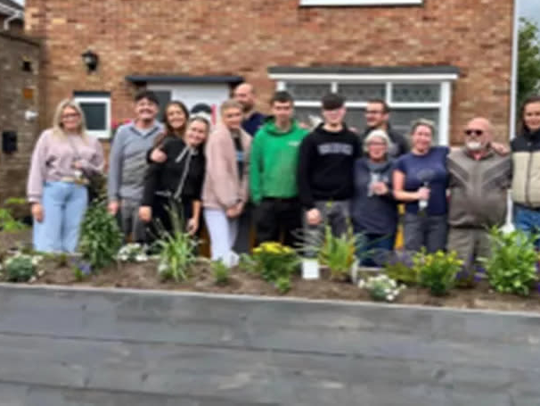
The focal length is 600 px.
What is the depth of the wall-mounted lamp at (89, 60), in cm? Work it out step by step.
Edges: (90, 49), (90, 72)
Real size ≈ 36.7 cm
Size in pixels = 72 − 49 = 23 px
Depth = focal length × real size ÷ size in pixels = 600 × 36.7 ÷ 23 = 957.4 cm
